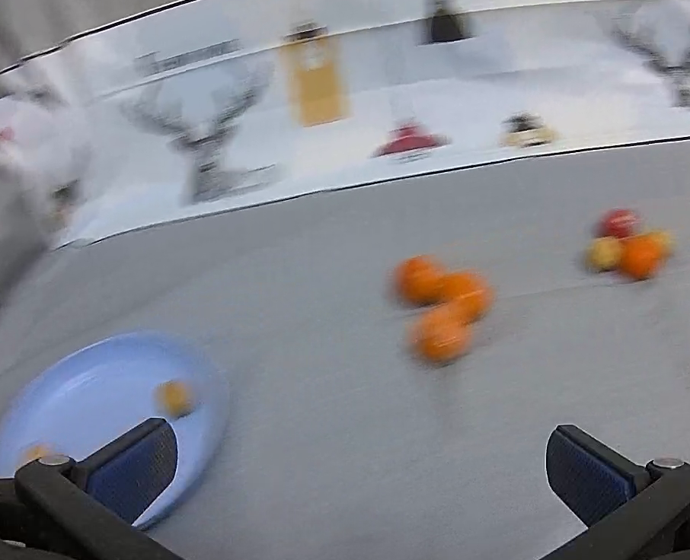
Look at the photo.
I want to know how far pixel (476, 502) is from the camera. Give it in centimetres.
30.7
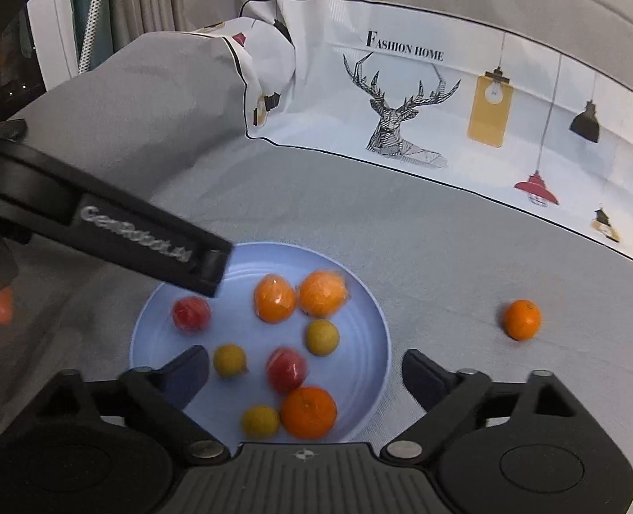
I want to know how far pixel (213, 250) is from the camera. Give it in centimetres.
12.8
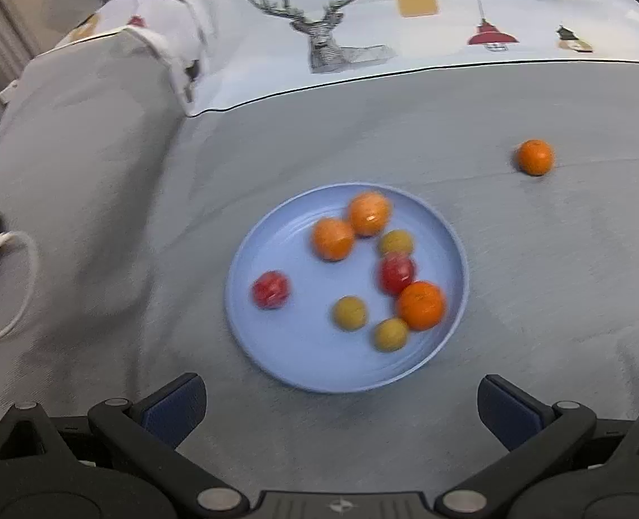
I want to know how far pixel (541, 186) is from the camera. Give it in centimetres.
37.7
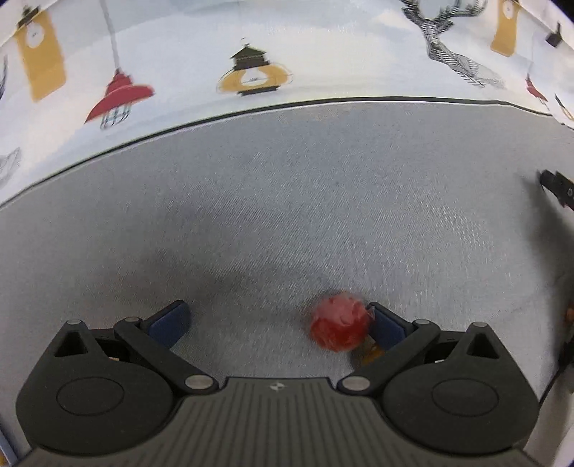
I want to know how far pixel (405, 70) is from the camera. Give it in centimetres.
20.8
